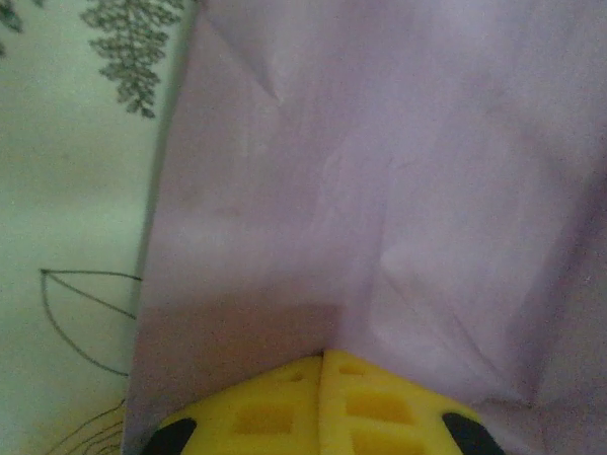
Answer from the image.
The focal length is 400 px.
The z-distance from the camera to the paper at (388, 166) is 78 millimeters.
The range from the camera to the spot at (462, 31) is 76 millimeters.
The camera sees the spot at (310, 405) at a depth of 67 millimeters.
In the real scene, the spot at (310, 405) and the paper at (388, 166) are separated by 47 millimeters, point to point.
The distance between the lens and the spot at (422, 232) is 91 millimeters.
